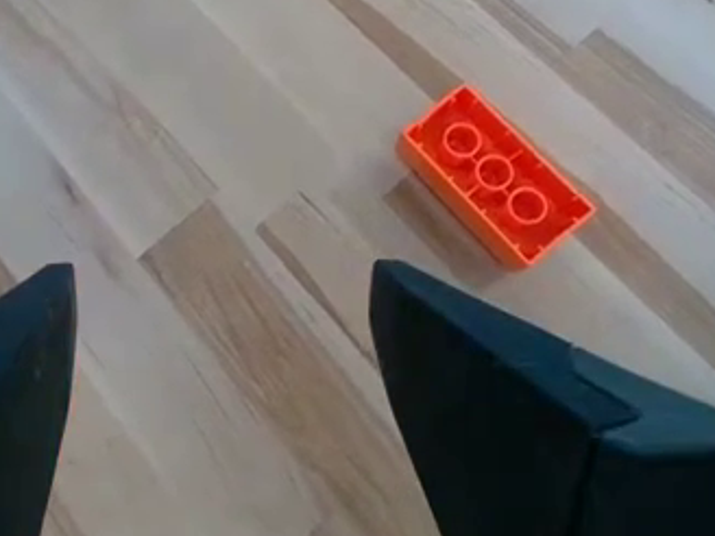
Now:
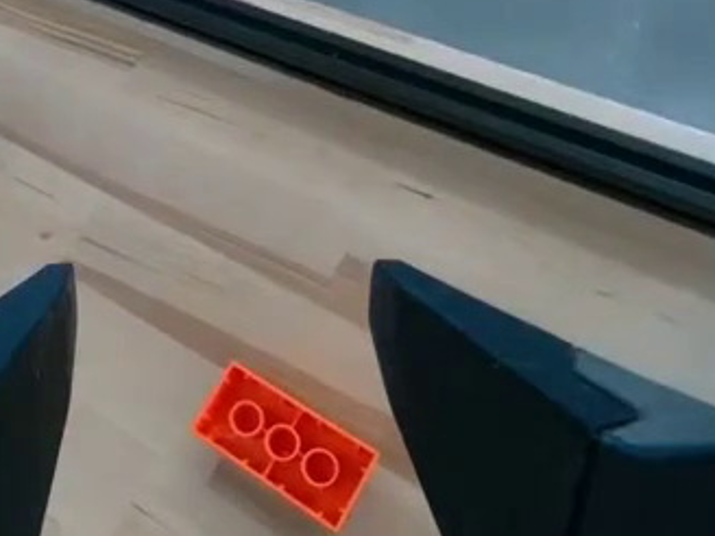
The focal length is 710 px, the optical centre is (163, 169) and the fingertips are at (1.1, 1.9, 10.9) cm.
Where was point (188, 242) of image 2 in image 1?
out of view
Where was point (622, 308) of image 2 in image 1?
out of view
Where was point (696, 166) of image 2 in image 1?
out of view
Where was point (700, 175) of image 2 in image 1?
out of view
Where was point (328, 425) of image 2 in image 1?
[548, 168]
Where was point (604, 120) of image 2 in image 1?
out of view
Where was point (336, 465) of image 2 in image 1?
[546, 207]
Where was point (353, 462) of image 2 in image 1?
[564, 210]
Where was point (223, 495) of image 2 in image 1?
[395, 211]
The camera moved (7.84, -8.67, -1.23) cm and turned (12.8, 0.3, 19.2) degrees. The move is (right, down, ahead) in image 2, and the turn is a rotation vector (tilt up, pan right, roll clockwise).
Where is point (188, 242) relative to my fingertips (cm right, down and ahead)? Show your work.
Same point in image 1: out of view, so can't triangulate
Depth by eye ≈ 33.8 cm
Right of the camera = (x − centre x) × depth ÷ focal length = (188 − 163) × 33.8 ÷ 710 = 1.2 cm
Down from the camera = (y − centre y) × depth ÷ focal length = (242 − 169) × 33.8 ÷ 710 = 3.5 cm
From the fingertips = (right, down, depth) − fingertips = (1.2, 3.5, 33.8) − (1.1, 1.9, 10.9) = (0.1, 1.6, 22.9) cm
Would the fingertips close on that exact spot? no
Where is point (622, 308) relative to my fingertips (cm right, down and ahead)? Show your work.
Same point in image 1: out of view, so can't triangulate
Depth by eye ≈ 27.8 cm
Right of the camera ≈ 18.2 cm
Down from the camera ≈ 5.5 cm
From the fingertips = (right, down, depth) − fingertips = (18.2, 5.5, 27.8) − (1.1, 1.9, 10.9) = (17.1, 3.6, 16.9) cm
Would the fingertips close on that exact spot? no
